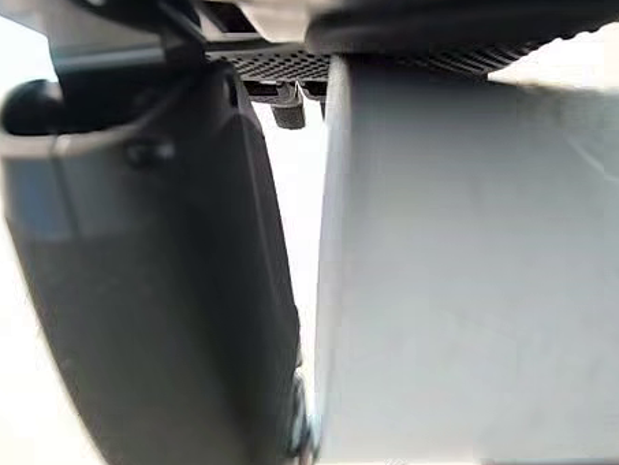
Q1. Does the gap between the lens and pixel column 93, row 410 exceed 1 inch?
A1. yes

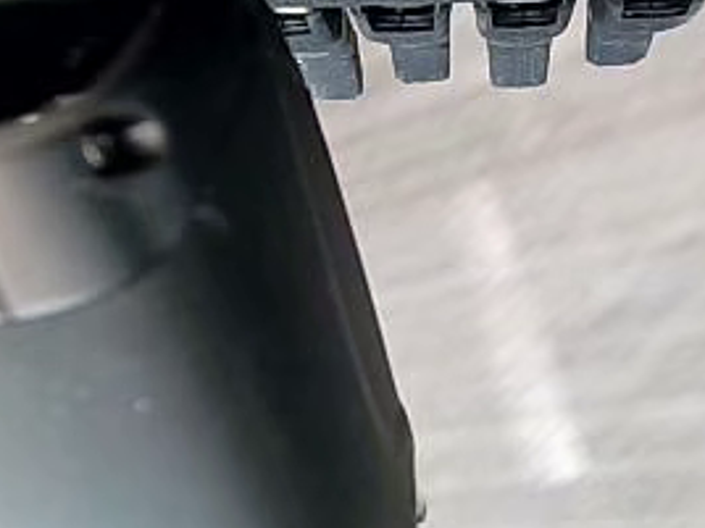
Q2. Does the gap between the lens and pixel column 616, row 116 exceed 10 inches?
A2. yes

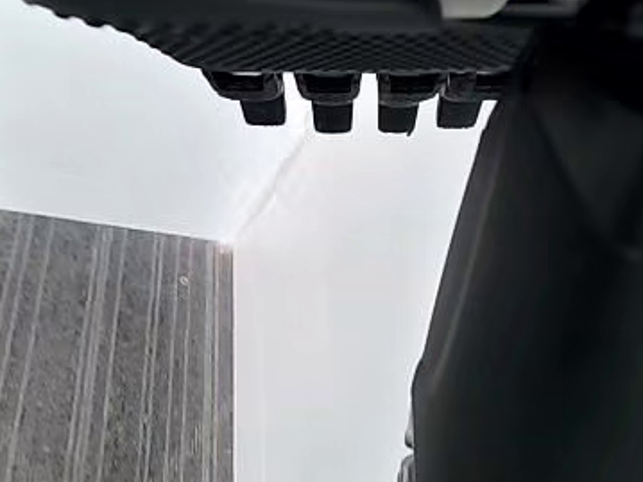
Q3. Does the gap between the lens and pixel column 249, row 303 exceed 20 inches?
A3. yes

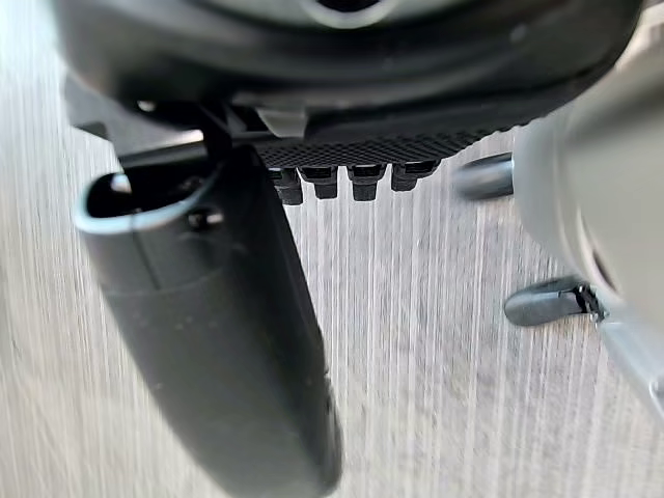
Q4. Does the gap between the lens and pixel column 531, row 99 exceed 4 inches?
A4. no

